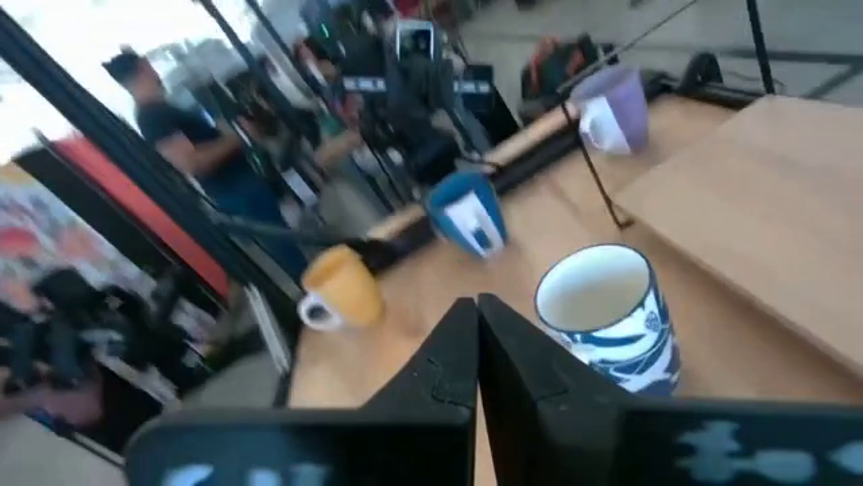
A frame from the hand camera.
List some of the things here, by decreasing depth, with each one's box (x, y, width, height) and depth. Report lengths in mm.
1. yellow mug: [298, 246, 86, 85]; 609 mm
2. purple mug: [570, 65, 79, 90]; 553 mm
3. wooden board: [619, 97, 244, 276]; 349 mm
4. wooden board: [290, 99, 573, 309]; 328 mm
5. blue and white mug: [534, 244, 147, 153]; 317 mm

